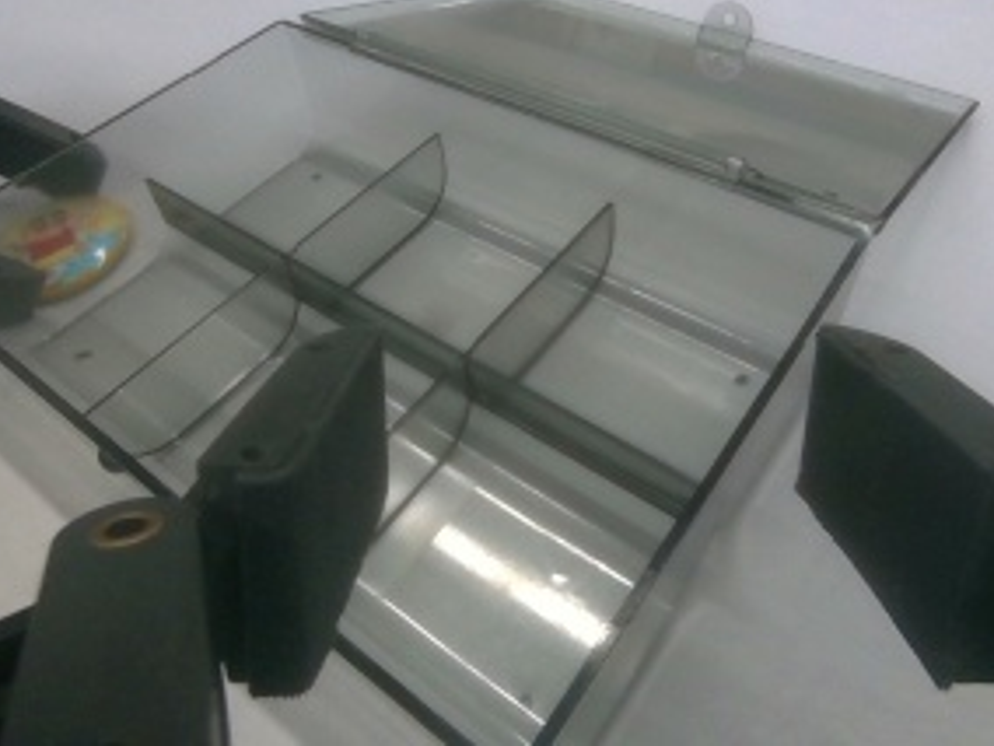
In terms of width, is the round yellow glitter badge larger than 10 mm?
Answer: yes
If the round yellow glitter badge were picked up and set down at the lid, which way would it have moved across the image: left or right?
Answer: right
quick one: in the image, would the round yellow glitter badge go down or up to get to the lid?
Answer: up
